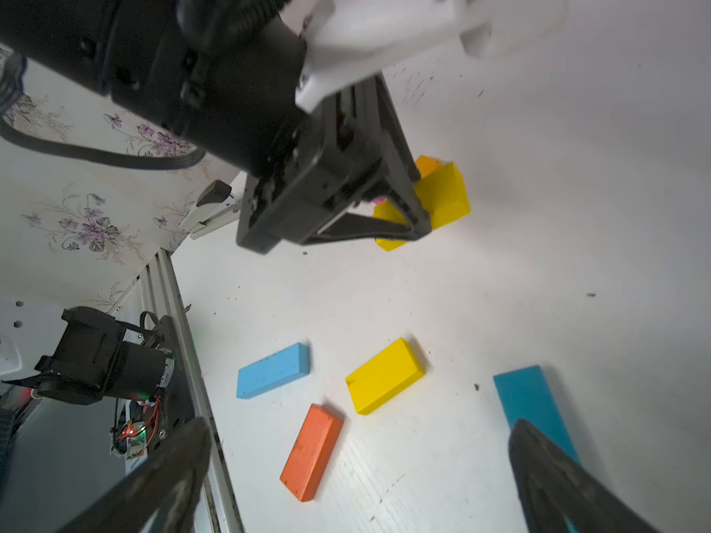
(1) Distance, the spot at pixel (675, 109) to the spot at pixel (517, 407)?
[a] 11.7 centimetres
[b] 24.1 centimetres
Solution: [b] 24.1 centimetres
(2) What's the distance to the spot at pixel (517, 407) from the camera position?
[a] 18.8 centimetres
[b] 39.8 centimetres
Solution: [a] 18.8 centimetres
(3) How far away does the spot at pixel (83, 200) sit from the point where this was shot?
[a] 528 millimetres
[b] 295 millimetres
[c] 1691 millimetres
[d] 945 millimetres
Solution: [a] 528 millimetres
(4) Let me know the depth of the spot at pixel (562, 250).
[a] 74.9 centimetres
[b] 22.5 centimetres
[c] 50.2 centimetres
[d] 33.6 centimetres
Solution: [b] 22.5 centimetres
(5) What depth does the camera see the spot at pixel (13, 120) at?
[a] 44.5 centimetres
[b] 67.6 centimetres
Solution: [a] 44.5 centimetres
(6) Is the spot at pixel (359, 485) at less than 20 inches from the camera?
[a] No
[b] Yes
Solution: [b] Yes
